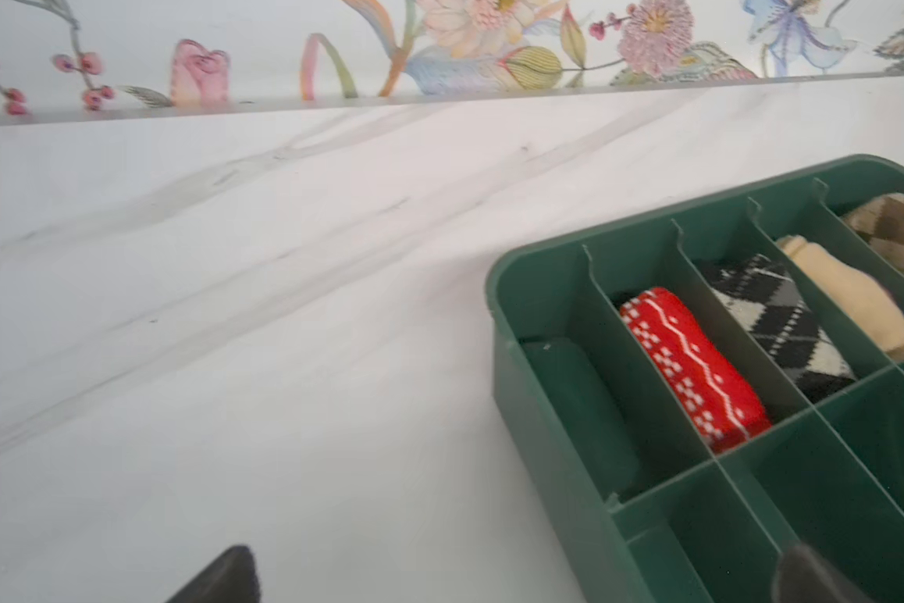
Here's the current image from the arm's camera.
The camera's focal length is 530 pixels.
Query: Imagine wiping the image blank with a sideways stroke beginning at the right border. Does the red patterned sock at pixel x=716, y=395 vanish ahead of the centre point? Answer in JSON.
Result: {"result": "yes"}
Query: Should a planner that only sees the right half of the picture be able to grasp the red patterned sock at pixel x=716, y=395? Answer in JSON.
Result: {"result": "yes"}
